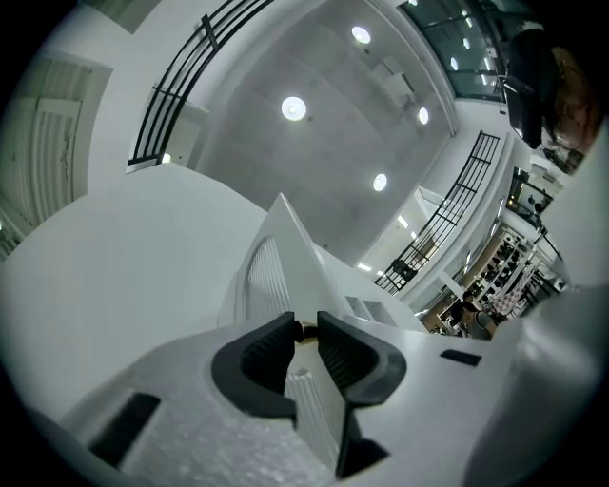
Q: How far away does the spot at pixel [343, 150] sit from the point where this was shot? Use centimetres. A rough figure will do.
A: It's about 384 centimetres away.
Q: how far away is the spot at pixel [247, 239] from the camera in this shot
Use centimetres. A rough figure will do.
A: That's 110 centimetres.
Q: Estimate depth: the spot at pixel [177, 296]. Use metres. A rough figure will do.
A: Depth: 0.44 metres.
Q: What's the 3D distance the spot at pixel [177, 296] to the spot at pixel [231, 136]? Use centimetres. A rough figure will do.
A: That's roughly 411 centimetres.
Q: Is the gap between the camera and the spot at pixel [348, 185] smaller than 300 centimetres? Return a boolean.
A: false
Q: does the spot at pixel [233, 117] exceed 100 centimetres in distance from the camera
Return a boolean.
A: true
